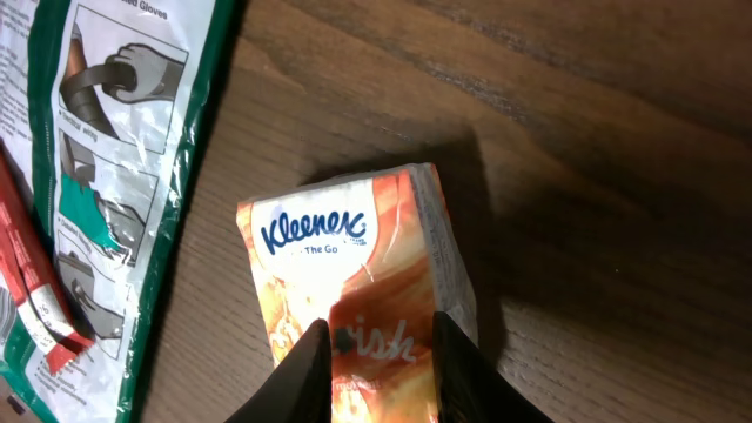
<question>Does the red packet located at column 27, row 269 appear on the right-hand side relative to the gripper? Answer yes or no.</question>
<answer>no</answer>
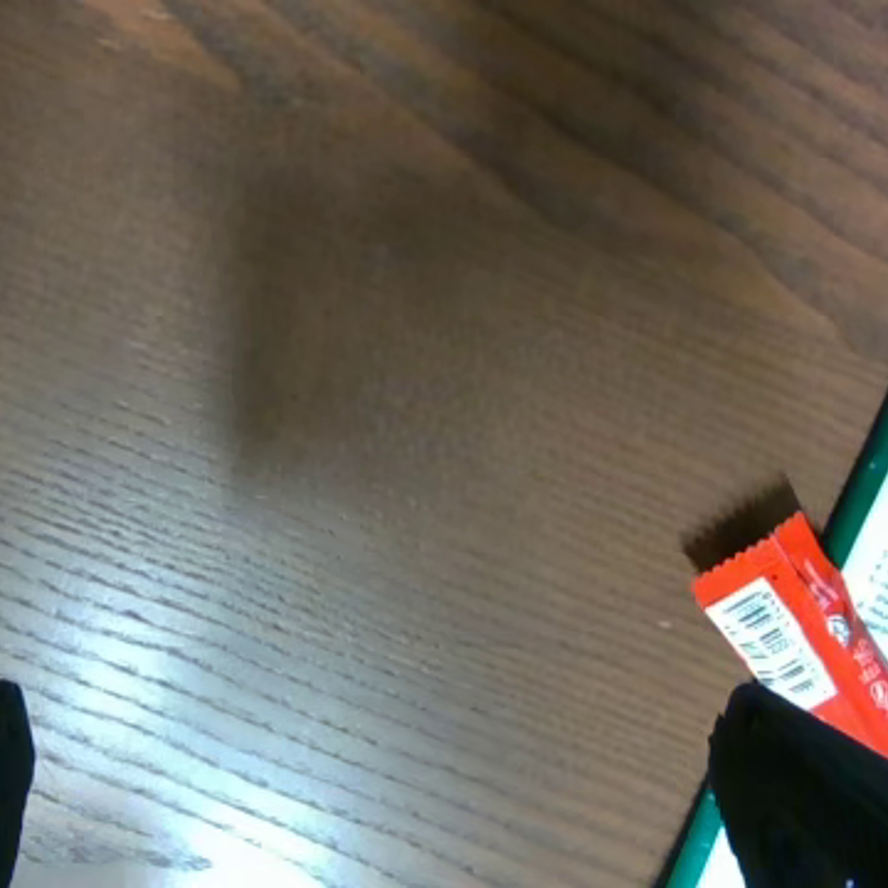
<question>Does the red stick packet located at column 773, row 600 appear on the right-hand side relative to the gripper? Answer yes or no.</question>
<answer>yes</answer>
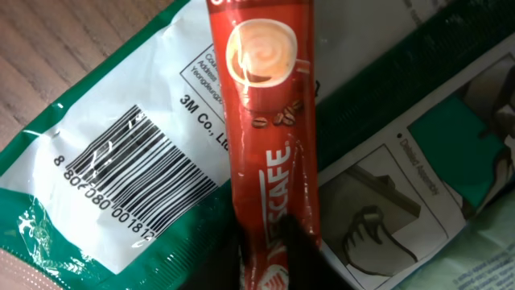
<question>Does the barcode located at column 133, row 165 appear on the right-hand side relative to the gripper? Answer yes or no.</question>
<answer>no</answer>
